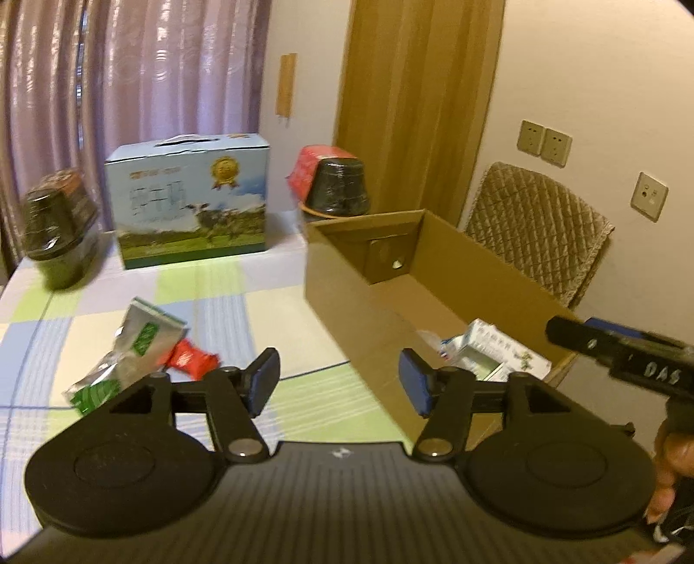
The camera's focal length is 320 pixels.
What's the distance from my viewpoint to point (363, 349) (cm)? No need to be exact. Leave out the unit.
36
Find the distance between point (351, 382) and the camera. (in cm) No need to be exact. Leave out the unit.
38
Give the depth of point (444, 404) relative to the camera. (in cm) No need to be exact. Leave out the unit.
8
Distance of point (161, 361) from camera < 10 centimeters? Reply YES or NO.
NO
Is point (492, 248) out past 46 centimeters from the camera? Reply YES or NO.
YES
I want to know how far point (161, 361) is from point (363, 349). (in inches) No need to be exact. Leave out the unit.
10
